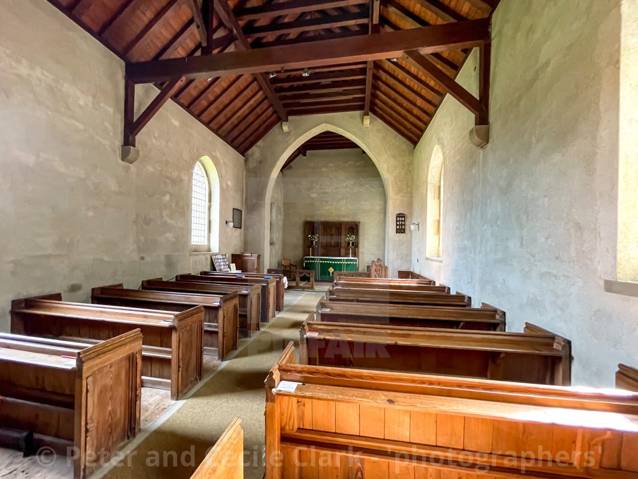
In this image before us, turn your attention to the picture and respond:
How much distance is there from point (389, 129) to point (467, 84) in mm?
3974

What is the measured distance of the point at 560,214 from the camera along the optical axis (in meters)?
1.93

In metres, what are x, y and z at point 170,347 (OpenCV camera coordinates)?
(-1.42, 1.03, 2.70)

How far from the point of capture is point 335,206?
11.0 m

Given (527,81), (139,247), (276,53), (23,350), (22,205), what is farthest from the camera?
(139,247)

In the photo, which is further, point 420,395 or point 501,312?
point 501,312

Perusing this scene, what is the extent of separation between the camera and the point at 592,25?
1669 millimetres

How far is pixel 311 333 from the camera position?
1.98m

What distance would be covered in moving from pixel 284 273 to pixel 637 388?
9268mm

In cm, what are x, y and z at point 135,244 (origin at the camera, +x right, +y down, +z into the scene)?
(-288, 8, 441)

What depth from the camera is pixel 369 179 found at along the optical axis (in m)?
10.8

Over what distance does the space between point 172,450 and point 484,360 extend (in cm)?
223

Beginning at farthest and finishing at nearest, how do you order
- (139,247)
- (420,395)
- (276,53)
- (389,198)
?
1. (389,198)
2. (139,247)
3. (276,53)
4. (420,395)

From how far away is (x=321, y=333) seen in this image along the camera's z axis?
199 centimetres

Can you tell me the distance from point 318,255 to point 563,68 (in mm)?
9388

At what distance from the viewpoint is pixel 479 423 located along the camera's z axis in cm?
112

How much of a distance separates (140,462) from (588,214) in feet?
10.3

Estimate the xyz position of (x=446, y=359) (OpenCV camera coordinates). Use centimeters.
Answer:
(94, 88, 207)

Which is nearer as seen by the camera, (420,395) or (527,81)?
(420,395)

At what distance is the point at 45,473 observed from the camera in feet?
5.41

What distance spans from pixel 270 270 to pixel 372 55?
6.70 metres

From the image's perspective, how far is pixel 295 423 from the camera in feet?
4.14
